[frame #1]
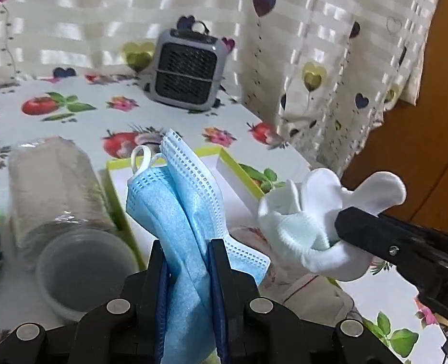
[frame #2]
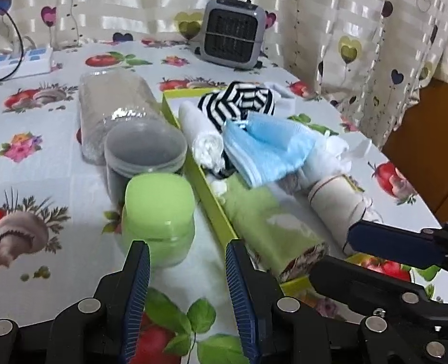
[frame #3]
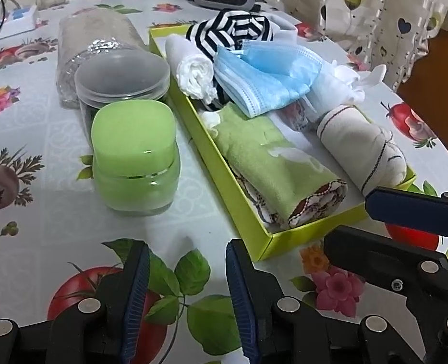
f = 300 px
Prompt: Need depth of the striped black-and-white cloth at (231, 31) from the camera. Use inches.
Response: 10.0 inches.

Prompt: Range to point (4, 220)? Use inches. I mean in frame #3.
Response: 6.5 inches.

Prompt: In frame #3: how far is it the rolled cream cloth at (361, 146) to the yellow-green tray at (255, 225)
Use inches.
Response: 4.3 inches.

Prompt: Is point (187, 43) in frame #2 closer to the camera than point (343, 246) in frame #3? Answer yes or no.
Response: No.

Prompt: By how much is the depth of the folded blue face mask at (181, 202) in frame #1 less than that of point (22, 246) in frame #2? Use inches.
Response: 3.4 inches.

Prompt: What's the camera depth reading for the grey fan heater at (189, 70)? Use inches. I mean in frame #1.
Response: 18.0 inches.

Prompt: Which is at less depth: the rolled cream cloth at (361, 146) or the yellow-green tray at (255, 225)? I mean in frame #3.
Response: The yellow-green tray.

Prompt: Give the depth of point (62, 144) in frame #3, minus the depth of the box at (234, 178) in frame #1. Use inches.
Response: -5.8 inches.

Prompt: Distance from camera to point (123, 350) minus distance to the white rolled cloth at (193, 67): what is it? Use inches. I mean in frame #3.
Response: -5.6 inches.

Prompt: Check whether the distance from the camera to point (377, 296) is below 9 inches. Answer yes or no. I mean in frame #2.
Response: Yes.

